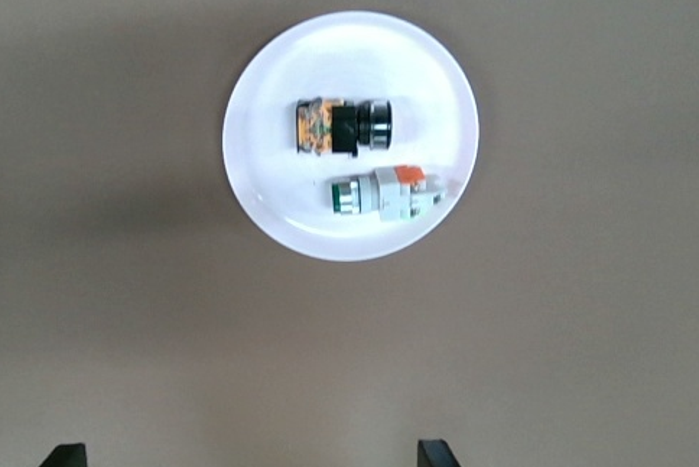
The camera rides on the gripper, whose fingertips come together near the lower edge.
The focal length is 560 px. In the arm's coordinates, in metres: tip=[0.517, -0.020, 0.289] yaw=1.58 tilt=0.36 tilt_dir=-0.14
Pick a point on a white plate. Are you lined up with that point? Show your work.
White plate: at (358, 57)
Where the gripper would land: (291, 153)
Error right in the picture ≈ 0.048 m
Error up in the picture ≈ 0.070 m
Picture right, in the arm's axes = (cos(yaw), sin(yaw)) = (cos(1.58), sin(1.58)) = (-0.009, 1.000)
Picture up, in the arm's axes = (-sin(yaw), cos(yaw)) = (-1.000, -0.009)
Move = error right · picture right + error up · picture up = 0.048 · (-0.009, 1.000) + 0.070 · (-1.000, -0.009) = (-0.070, 0.047) m
New position = tip + move = (0.517, -0.020) + (-0.070, 0.047) = (0.447, 0.027) m
Distance to move = √((-0.070)² + 0.047²) = 0.084 m
Lined up (within 0.02 m)? 0.084 ≥ 0.02, so no
